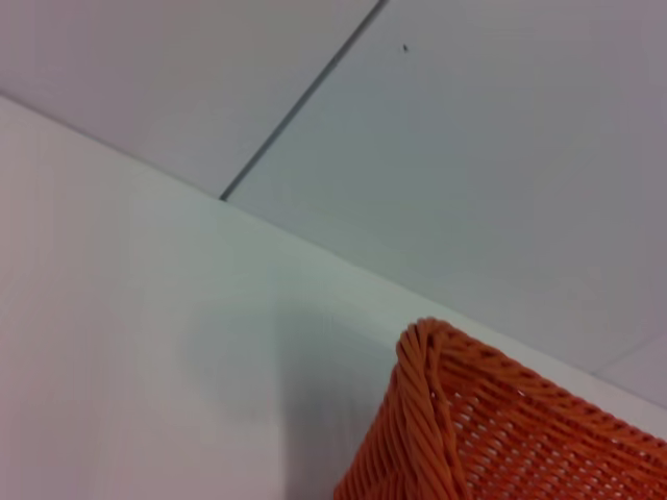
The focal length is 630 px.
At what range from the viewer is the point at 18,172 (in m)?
0.290

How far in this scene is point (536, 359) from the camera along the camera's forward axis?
0.524 meters

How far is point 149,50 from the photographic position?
1.004 feet

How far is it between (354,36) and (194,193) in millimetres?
129

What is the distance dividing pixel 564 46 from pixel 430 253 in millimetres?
163

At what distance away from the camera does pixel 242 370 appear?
0.302 meters

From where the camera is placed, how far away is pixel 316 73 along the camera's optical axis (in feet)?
1.056

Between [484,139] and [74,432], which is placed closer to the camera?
[74,432]

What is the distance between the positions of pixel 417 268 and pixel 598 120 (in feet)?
0.495

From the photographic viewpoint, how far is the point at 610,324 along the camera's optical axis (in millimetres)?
511

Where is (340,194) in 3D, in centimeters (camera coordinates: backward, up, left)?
(-38.8, 3.6, -0.8)

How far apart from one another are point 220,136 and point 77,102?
0.239ft

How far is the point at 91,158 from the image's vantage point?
328 mm

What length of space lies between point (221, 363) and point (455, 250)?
20.2cm

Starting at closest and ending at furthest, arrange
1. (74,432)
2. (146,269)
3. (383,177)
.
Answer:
(74,432) < (146,269) < (383,177)

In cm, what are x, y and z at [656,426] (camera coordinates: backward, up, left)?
(-59.9, -16.3, -30.8)

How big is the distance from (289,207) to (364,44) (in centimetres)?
11.7

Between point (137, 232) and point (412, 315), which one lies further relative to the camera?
point (412, 315)

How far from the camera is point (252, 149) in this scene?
356 millimetres

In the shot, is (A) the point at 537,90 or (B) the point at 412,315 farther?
(B) the point at 412,315

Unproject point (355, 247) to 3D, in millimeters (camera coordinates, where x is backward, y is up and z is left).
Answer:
(-425, 4, -20)

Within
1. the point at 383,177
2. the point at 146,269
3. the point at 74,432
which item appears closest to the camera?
the point at 74,432

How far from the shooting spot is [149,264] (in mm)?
307
